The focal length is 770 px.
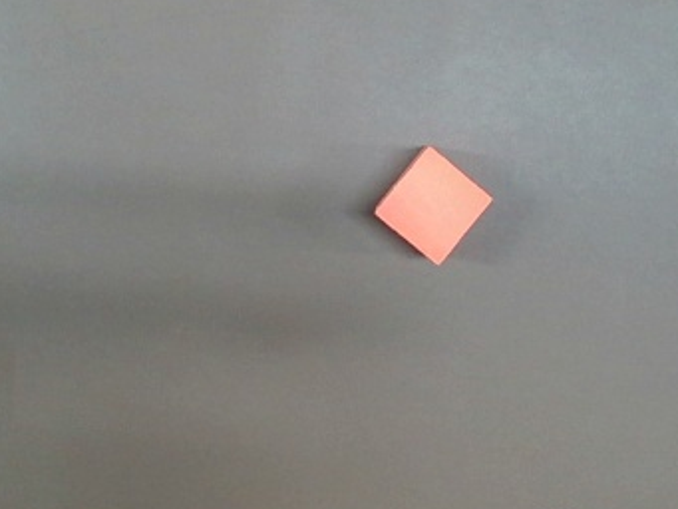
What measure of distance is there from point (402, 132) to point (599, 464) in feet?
1.026

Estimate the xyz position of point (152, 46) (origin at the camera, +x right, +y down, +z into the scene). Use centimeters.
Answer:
(-14.5, -16.2, 59.9)

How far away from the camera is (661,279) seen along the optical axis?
594mm

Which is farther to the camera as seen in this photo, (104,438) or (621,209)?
(104,438)

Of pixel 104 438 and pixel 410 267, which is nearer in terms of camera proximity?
pixel 410 267

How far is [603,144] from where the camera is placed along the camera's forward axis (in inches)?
22.92

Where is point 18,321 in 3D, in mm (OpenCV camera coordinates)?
(-264, 55, 642)

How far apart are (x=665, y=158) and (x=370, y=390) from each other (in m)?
0.294

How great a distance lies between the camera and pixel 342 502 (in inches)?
25.32

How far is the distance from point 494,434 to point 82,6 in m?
0.470

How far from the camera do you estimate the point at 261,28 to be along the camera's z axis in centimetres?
59.1

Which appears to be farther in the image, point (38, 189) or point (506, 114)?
point (38, 189)

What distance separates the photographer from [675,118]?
1.885 ft

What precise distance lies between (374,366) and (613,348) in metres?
0.191

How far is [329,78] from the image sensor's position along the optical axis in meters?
0.592

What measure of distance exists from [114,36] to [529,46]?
32.0cm

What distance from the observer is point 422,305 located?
612 mm

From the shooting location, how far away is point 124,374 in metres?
0.642

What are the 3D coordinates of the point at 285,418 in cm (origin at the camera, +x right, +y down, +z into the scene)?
(-4.4, 13.5, 63.6)

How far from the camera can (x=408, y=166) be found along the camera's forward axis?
1.957 ft

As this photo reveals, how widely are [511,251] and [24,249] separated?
0.392 meters
